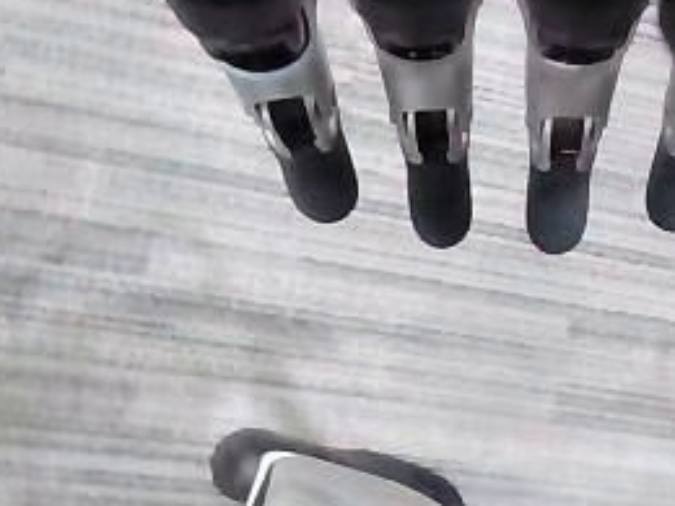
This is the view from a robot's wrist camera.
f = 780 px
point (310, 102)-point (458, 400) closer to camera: Point (310, 102).
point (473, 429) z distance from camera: 58.3 cm.
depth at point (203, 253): 60.1 cm.
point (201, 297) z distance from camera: 59.5 cm.
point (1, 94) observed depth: 61.6 cm.
